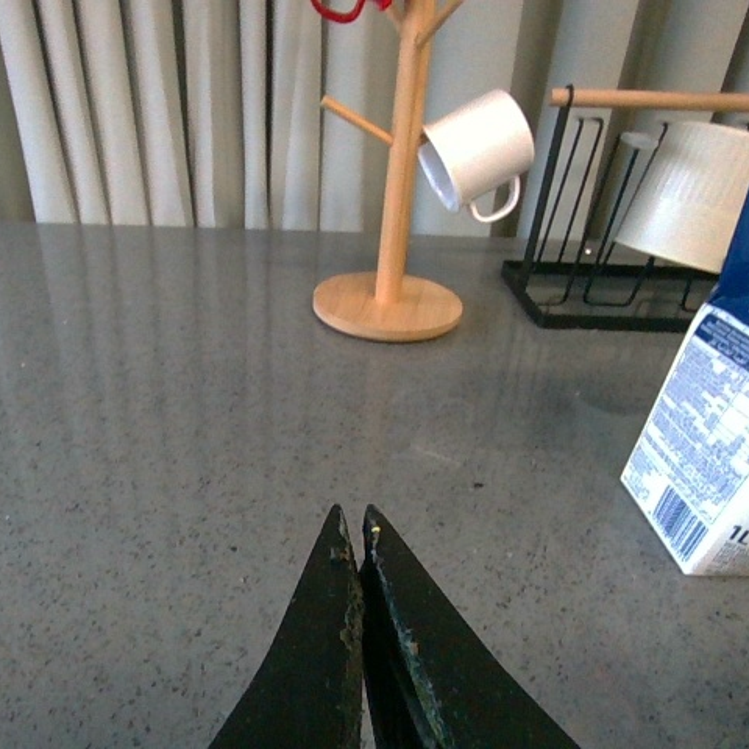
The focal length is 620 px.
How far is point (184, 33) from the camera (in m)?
0.629
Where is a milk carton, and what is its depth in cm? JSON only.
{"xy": [720, 437], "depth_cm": 27.5}
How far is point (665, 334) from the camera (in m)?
0.524
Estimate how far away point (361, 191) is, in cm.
71.2
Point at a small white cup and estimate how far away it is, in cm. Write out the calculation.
Location: (478, 150)
Edge pixels: (430, 188), (532, 135)
Size in pixels = sqrt((532 - 430)^2 + (188 - 135)^2) = 115 px
Physical size ≈ 8.8 cm
Depth = focal length * physical size / size in pixels = 620 * 8.8 / 115 = 47.4 cm
